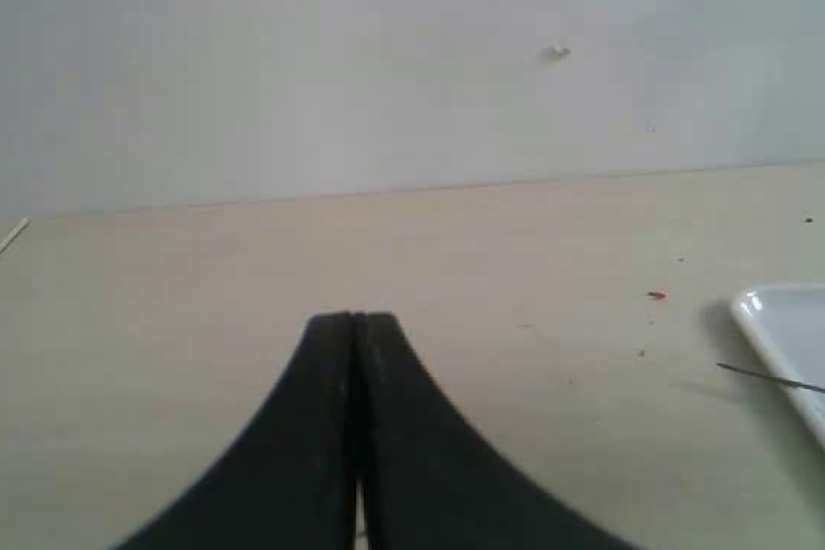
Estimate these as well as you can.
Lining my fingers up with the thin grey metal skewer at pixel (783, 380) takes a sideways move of 24.4 cm right.
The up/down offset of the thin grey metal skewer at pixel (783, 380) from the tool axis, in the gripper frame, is 18.3 cm down.
